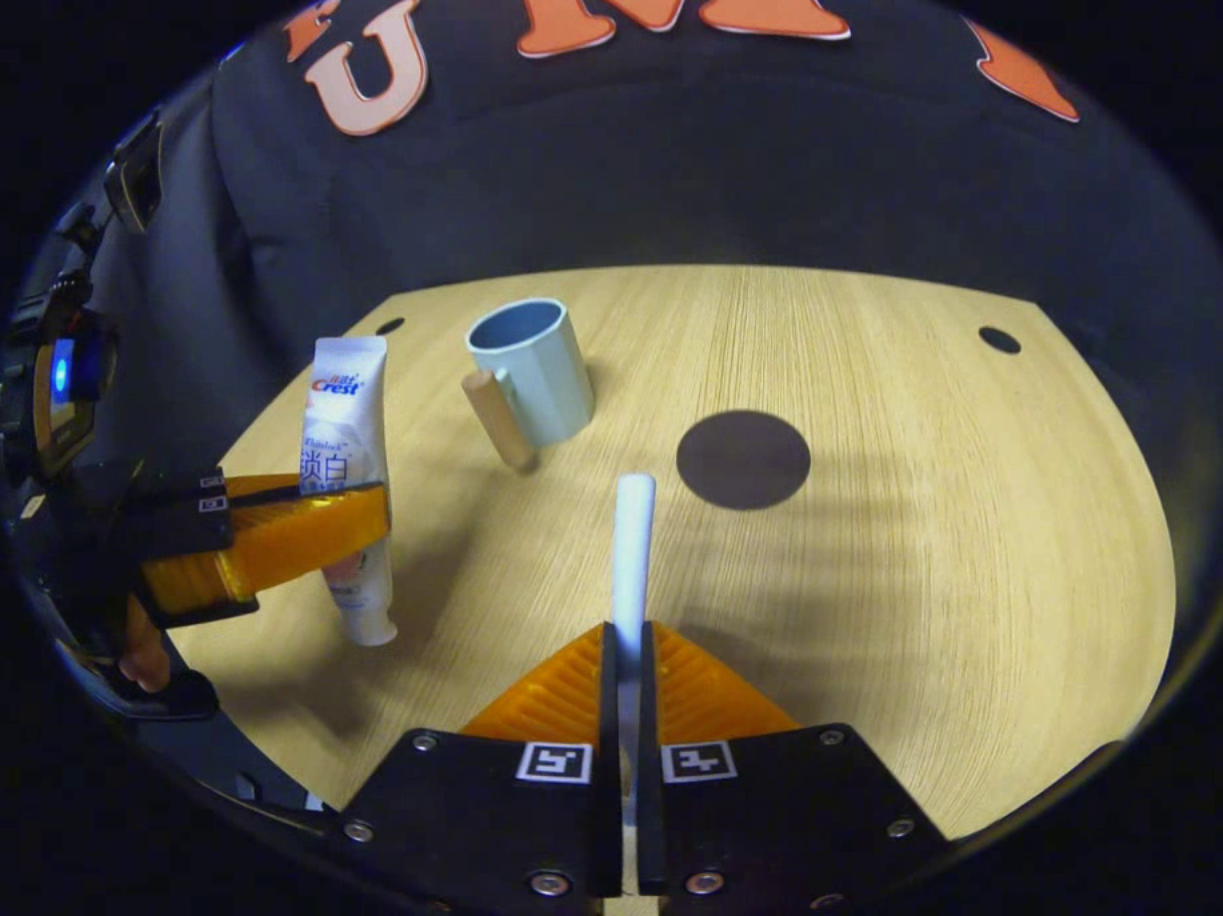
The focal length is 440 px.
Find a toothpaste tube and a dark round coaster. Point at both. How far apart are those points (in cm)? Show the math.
Toothpaste tube: pixel (342, 460), depth ≈ 15.9 cm
Dark round coaster: pixel (744, 458), depth ≈ 26.0 cm
Gap across the image ≈ 19.4 cm
Depth gap = 26.0 - 15.9 = 10.1 cm
Straight-line distance = sqrt(gap across the image^2 + depth gap^2) = sqrt(19.4^2 + 10.1^2) = 21.9 cm
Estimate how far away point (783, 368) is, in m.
0.310
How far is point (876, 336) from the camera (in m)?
0.319
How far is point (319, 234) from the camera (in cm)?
55.3
